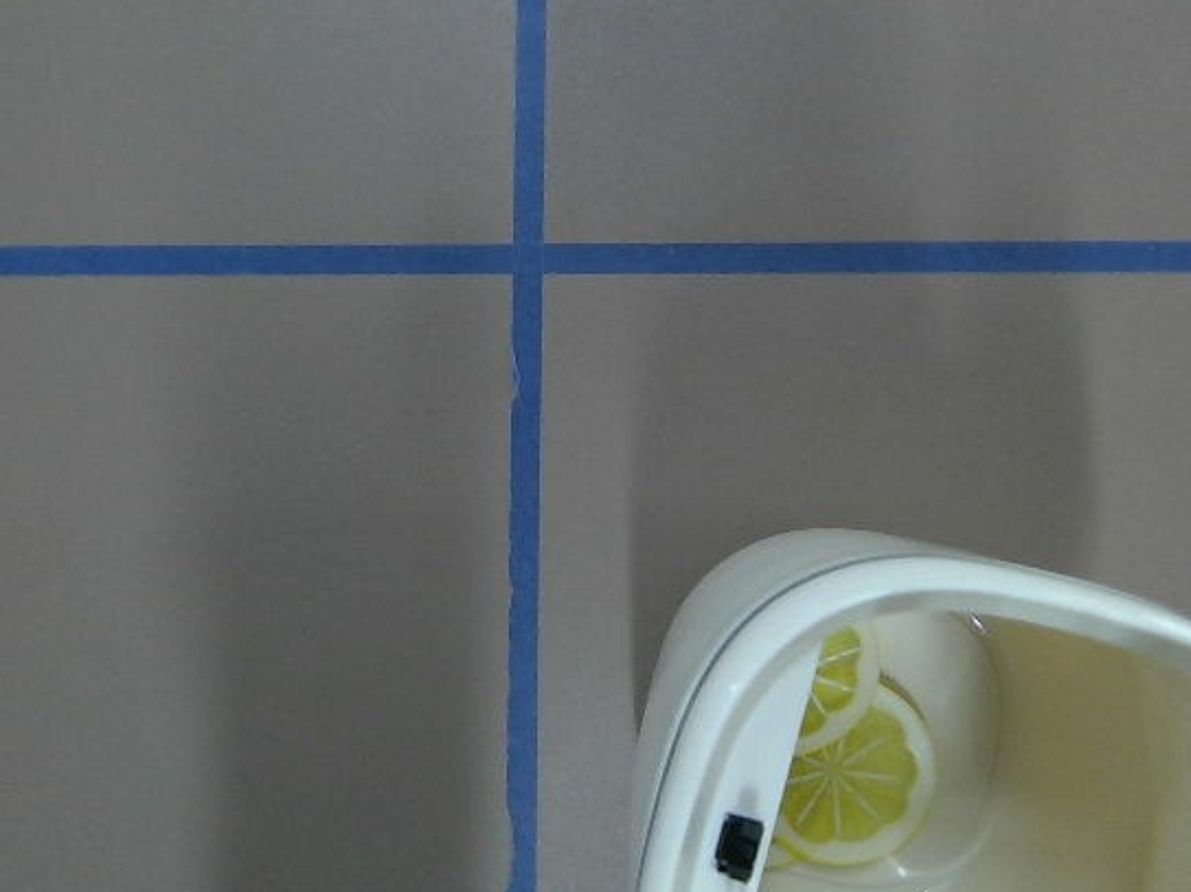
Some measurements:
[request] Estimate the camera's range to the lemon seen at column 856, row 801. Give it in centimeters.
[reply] 31.6 centimeters.
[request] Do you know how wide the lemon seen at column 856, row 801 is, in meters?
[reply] 0.041 meters.
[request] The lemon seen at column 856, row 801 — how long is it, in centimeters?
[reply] 6.3 centimeters.
